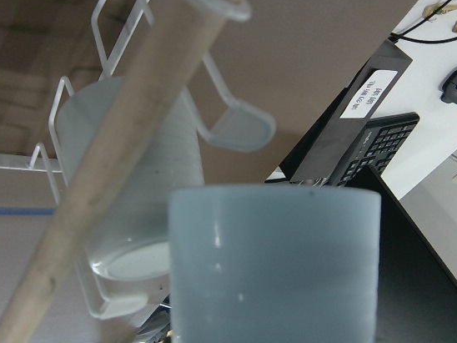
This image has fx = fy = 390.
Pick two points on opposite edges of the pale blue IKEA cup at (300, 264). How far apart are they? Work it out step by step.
Actual size ≈ 6.0 cm
Endpoints: (171, 264), (377, 264)
Size in pixels = 377 - 171 = 206 px
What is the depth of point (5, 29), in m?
0.233
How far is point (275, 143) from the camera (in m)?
0.435
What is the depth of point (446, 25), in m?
0.583
